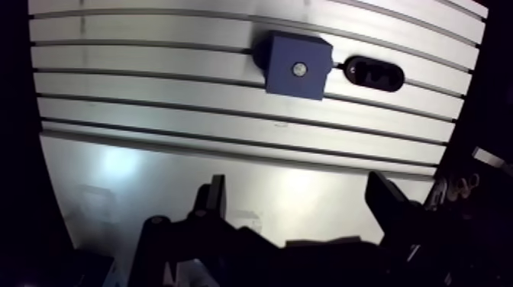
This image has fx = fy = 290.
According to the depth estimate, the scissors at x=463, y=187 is 156.2 centimeters from the camera.
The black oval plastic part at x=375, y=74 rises 3.2 centimeters from the table.
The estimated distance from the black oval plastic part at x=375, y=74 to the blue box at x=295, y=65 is 14.2 centimeters.
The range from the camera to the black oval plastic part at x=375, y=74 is 39.6 centimeters.
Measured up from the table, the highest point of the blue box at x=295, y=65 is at 7.2 centimeters.
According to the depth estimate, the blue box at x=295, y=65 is 34.6 centimeters from the camera.
